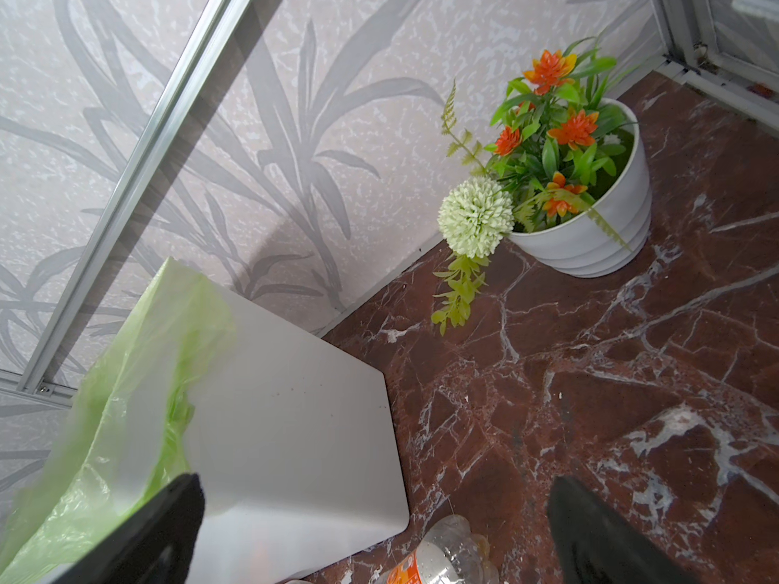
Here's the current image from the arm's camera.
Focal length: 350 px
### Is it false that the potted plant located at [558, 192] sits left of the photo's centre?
yes

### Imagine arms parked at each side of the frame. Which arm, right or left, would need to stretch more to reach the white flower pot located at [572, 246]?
left

